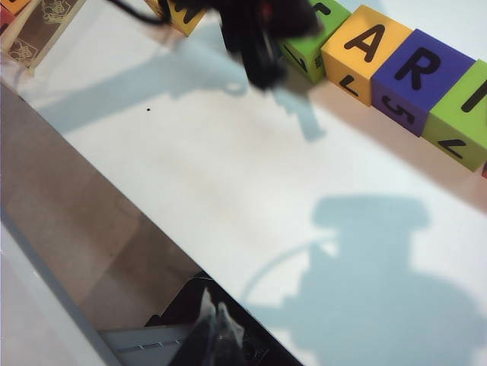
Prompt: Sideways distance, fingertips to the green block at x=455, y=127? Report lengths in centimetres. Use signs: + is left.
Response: -14.8

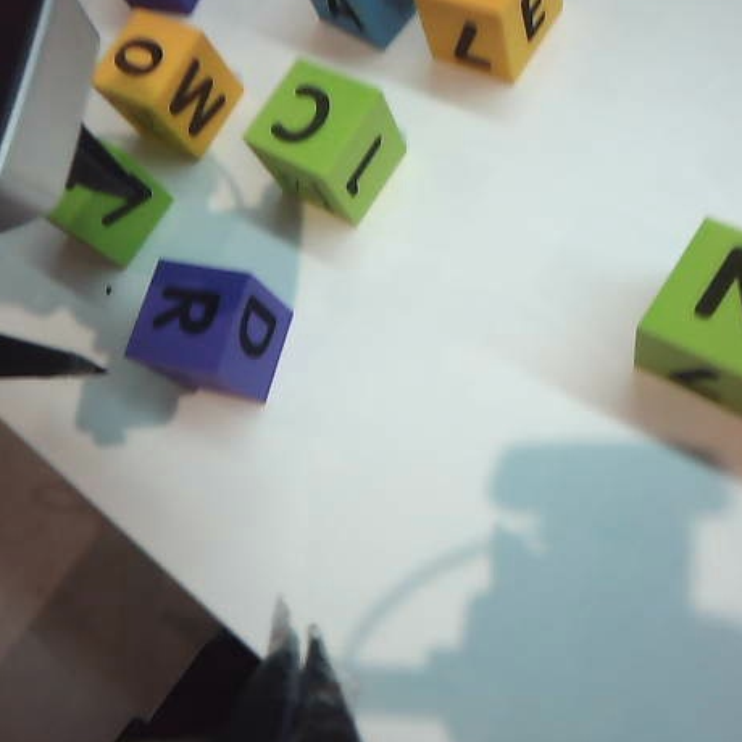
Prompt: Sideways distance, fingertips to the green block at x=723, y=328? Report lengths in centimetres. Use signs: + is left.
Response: -13.0

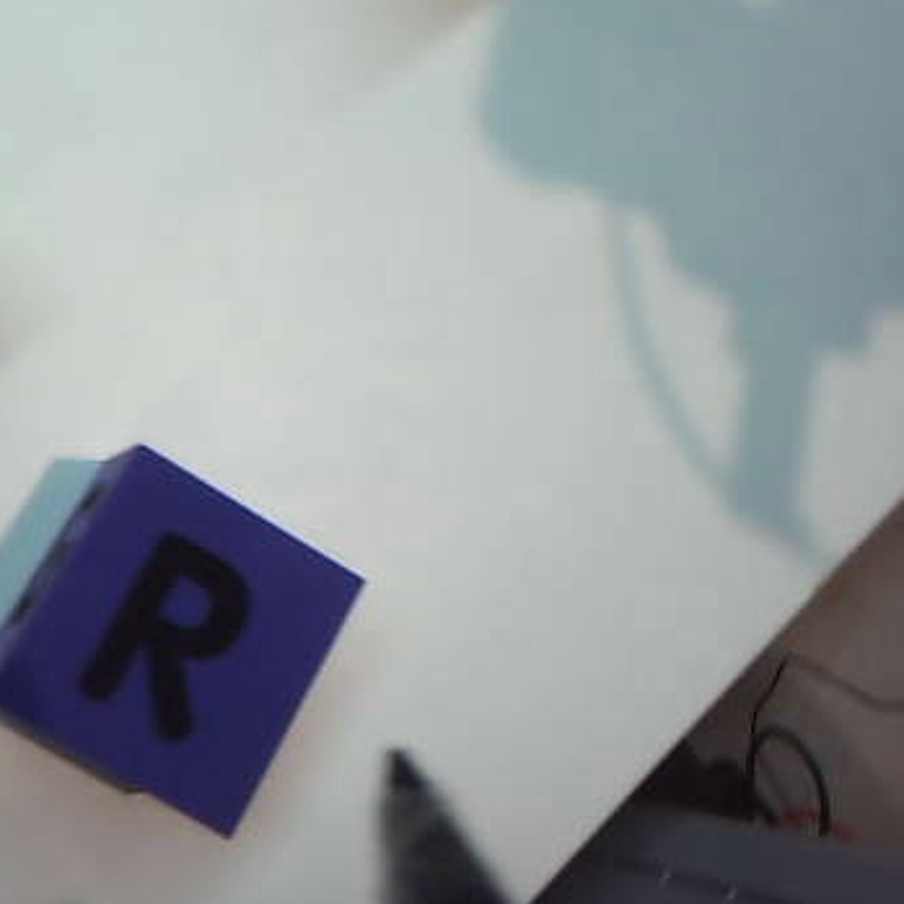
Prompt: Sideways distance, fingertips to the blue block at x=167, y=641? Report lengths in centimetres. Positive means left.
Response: 1.2

